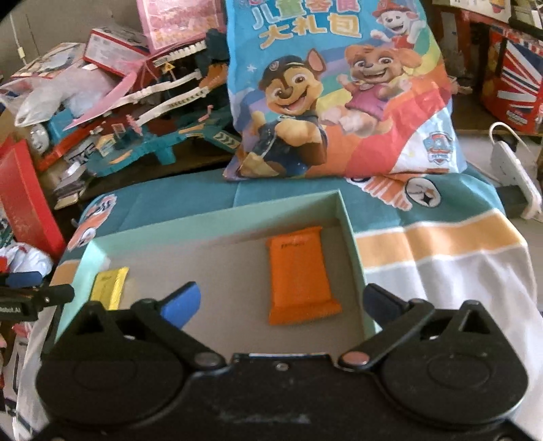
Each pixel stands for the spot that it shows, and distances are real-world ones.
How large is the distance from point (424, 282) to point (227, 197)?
303mm

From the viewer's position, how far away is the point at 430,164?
0.299m

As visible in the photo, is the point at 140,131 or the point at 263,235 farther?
the point at 140,131

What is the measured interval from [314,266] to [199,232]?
0.152 meters

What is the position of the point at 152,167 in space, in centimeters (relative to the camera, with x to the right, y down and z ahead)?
(-28.7, -12.7, 50.6)

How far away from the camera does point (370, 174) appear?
342 millimetres

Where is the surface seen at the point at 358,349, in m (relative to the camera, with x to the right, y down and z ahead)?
(0.021, 0.033, 0.058)

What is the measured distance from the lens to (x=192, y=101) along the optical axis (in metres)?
0.523

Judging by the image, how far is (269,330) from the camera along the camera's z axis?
9.25 inches

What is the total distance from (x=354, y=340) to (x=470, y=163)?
38.7 cm

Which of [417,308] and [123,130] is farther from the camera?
[123,130]

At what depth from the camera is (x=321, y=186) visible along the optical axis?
36.4cm

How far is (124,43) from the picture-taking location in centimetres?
49.5

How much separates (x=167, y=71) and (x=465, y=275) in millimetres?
717

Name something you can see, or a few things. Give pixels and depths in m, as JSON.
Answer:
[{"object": "printed teal cloth", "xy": [424, 217], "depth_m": 0.287}]

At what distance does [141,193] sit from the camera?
466mm

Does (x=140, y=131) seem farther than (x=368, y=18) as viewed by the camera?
Yes

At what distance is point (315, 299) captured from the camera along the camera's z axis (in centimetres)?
22.5
